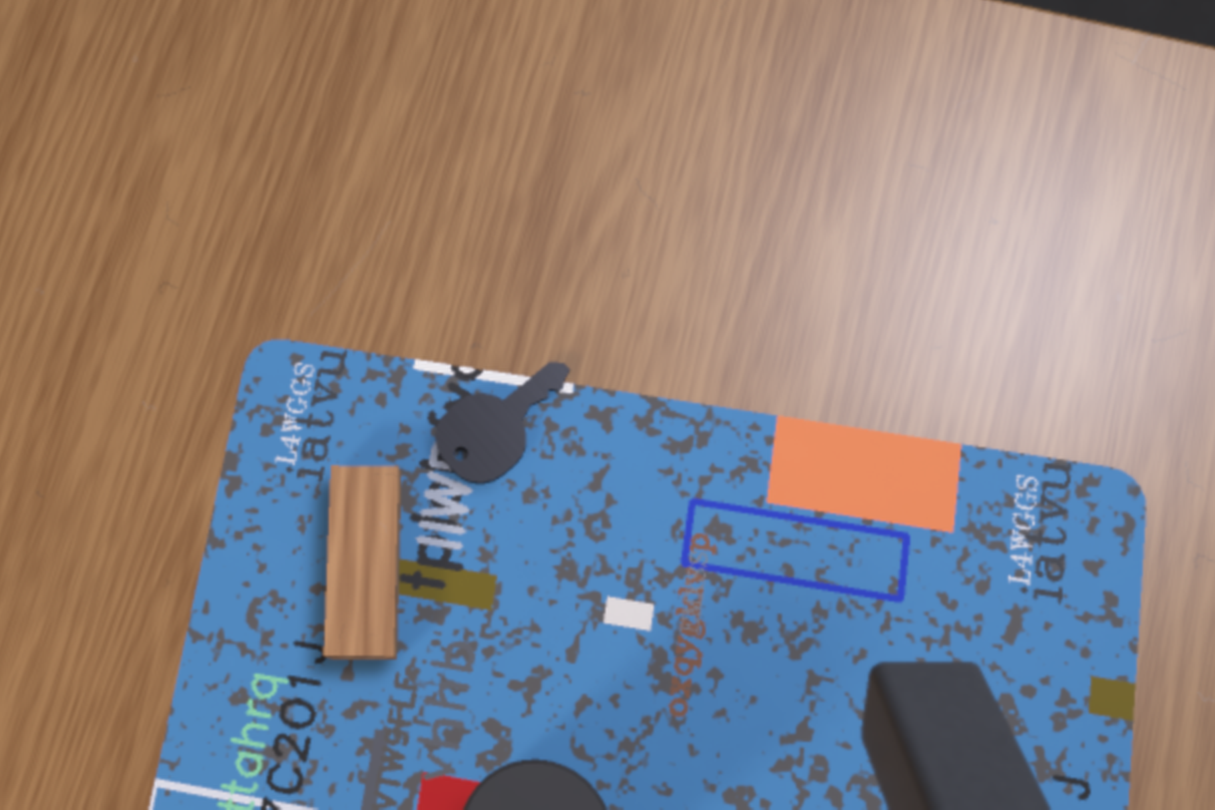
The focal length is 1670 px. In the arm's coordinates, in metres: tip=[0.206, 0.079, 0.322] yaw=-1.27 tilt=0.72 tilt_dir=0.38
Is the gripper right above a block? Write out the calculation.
Block: at (363, 562)
Where the gripper would land, going straight down: (506, 787)
Offset right in the picture ≈ -0.038 m
Offset up in the picture ≈ 0.059 m
Picture right, in the arm's axes = (cos(yaw), sin(yaw)) = (cos(-1.27), sin(-1.27)) = (0.296, -0.955)
Picture up, in the arm's axes = (-sin(yaw), cos(yaw)) = (0.955, 0.296)
Move = offset right × picture right + offset up × picture up = -0.038 × (0.296, -0.955) + 0.059 × (0.955, 0.296) = (0.045, 0.054) m
New position = tip + move = (0.206, 0.079) + (0.045, 0.054) = (0.251, 0.133) m
Length of the move = √(0.045² + 0.054²) = 0.070 m
Lined up (within 0.02 m)? 0.070 ≥ 0.02, so no
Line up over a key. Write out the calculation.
Key: at (494, 428)
Where the gripper would land, going straight down: (506, 787)
Offset right in the picture ≈ -0.002 m
Offset up in the picture ≈ 0.098 m
Picture right, in the arm's axes = (cos(yaw), sin(yaw)) = (cos(-1.27), sin(-1.27)) = (0.296, -0.955)
Picture up, in the arm's axes = (-sin(yaw), cos(yaw)) = (0.955, 0.296)
Move = offset right × picture right + offset up × picture up = -0.002 × (0.296, -0.955) + 0.098 × (0.955, 0.296) = (0.093, 0.031) m
New position = tip + move = (0.206, 0.079) + (0.093, 0.031) = (0.299, 0.110) m
Length of the move = √(0.093² + 0.031²) = 0.098 m
Already lined up (within 0.02 m)? 0.098 ≥ 0.02, so no
